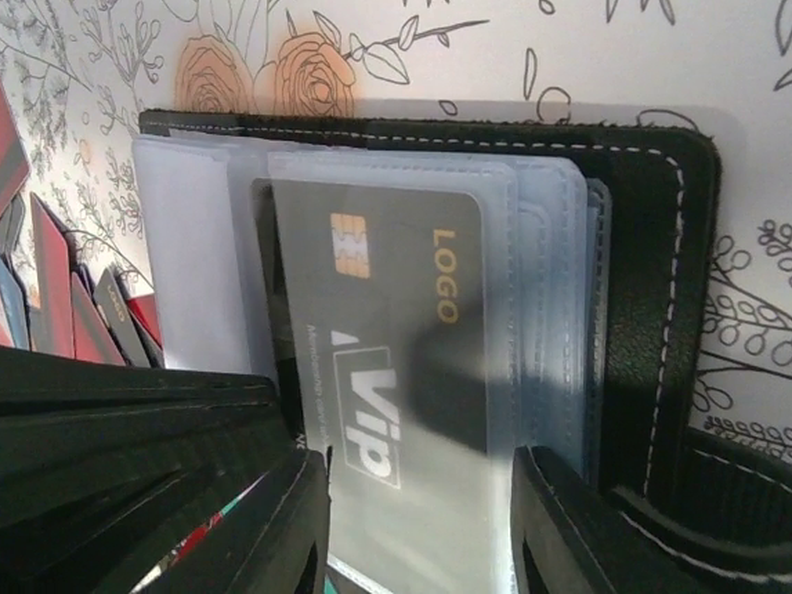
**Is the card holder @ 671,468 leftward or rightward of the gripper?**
right

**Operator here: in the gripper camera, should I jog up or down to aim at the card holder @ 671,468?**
up

